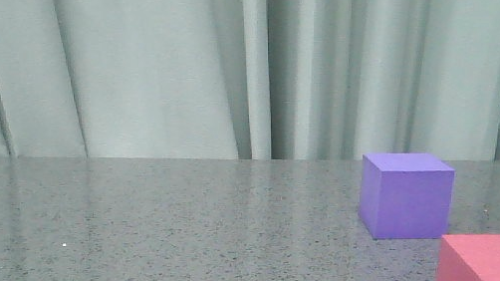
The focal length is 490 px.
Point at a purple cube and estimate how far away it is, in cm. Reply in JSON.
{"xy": [406, 186], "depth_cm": 39.3}
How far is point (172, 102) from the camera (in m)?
0.63
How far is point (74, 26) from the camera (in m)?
0.59
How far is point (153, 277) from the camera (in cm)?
34.0
